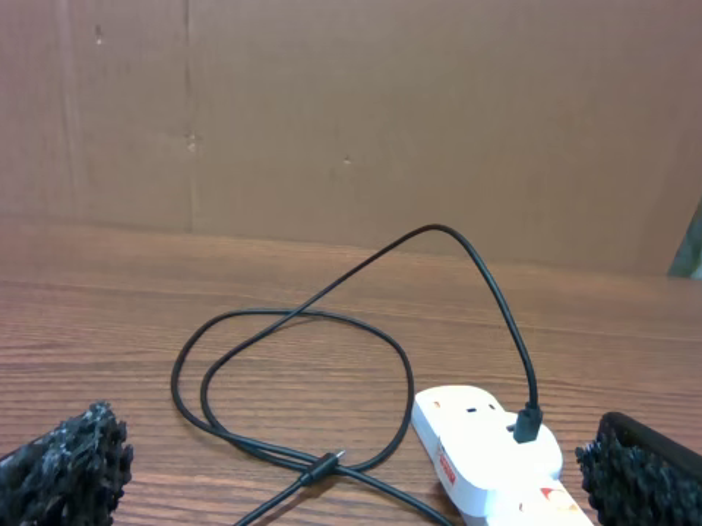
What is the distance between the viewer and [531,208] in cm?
61.3

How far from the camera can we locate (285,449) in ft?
1.024

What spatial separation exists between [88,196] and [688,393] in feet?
2.278

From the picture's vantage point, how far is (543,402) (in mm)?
385

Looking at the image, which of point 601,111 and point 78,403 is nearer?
point 78,403

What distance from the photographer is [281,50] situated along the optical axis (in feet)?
1.773

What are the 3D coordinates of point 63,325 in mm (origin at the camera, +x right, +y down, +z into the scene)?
(-250, 54, 419)

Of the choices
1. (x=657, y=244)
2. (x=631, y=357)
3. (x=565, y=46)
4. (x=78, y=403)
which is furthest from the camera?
(x=657, y=244)

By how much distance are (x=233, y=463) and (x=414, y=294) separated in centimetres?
28.4

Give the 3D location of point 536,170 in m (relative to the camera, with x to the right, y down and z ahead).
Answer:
(0.235, -0.118, 0.593)

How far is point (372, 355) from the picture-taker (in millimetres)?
420

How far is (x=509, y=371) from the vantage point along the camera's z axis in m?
0.418

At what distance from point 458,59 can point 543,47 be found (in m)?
0.098

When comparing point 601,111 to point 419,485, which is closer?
point 419,485

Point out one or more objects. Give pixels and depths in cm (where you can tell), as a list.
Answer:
- black plug (528, 427): 26.4 cm
- charger (433, 228)

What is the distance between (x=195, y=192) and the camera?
0.607 meters

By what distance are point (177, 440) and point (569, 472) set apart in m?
0.266

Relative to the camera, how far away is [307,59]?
0.544 m
